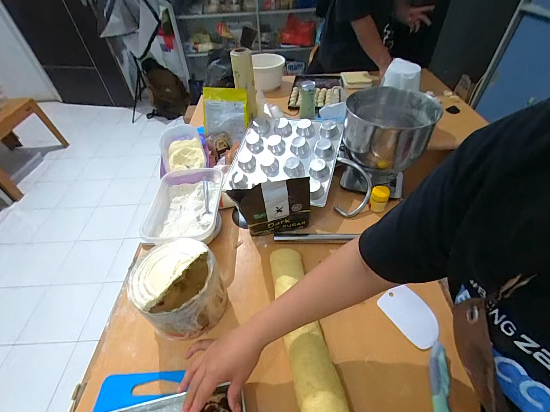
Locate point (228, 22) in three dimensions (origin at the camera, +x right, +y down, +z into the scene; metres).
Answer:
(-0.373, -1.466, 2.141)

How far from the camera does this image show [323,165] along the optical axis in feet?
2.33

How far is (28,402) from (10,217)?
1.19m

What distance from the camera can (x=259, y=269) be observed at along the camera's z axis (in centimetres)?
63.8

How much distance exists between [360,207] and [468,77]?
1812mm

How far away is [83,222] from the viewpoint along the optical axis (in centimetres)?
175.9

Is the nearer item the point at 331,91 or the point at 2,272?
the point at 331,91

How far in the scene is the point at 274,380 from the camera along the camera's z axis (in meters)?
0.48

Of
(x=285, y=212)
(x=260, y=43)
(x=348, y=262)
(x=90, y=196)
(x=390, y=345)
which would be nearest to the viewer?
(x=348, y=262)

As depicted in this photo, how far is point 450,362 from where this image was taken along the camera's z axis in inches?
18.68

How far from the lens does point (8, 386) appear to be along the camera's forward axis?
107.8cm

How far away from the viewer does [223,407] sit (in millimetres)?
419

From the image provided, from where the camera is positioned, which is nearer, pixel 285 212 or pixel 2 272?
pixel 285 212

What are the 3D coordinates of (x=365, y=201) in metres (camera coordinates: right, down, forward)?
(0.244, -0.012, 0.721)

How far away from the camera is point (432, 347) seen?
48.8 cm

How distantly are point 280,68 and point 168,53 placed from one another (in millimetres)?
1364

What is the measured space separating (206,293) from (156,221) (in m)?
0.32

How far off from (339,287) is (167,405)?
1.170 ft

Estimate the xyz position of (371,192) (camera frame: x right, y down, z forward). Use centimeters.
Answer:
(25.8, -3.5, 71.5)

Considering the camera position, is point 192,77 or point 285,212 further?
point 192,77

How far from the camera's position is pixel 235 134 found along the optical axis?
88.7 centimetres

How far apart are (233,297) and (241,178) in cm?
34.7

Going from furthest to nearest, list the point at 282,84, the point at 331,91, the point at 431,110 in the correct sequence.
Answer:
the point at 282,84 → the point at 331,91 → the point at 431,110
